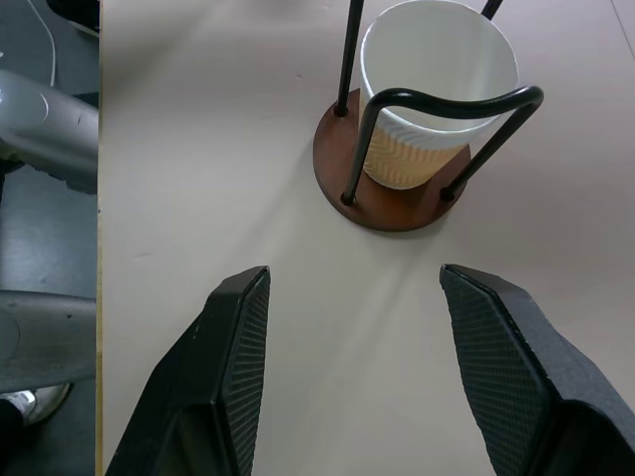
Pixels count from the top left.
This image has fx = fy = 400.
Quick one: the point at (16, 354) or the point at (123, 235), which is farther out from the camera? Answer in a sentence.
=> Depth comparison of the point at (123, 235) and the point at (16, 354): the farther is the point at (16, 354).
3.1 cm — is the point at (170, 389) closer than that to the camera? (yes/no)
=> No
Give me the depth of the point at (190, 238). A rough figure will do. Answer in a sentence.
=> The distance from the camera to the point at (190, 238) comes out to 25 cm.
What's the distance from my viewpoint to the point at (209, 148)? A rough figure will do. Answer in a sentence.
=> The picture puts the point at (209, 148) at a depth of 27 cm.
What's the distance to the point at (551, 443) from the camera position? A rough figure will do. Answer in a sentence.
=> The range from the camera to the point at (551, 443) is 6 cm.
